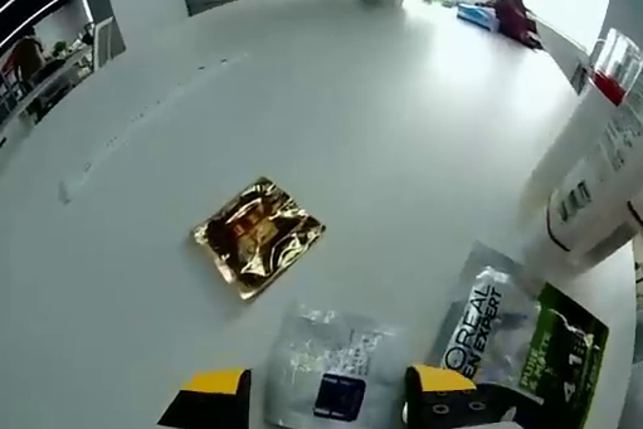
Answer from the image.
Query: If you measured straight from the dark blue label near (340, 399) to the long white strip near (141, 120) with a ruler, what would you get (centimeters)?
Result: It comes to 33.6 centimeters.
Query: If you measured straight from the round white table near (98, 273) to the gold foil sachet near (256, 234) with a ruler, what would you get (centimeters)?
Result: It comes to 13.1 centimeters.
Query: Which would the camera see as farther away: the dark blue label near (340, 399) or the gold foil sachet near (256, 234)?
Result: The gold foil sachet is farther.
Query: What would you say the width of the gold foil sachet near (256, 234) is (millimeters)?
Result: I'd estimate 65 millimeters.
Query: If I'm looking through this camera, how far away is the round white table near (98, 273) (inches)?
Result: Around 5.9 inches.
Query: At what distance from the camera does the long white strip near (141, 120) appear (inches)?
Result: Roughly 9.3 inches from the viewpoint.
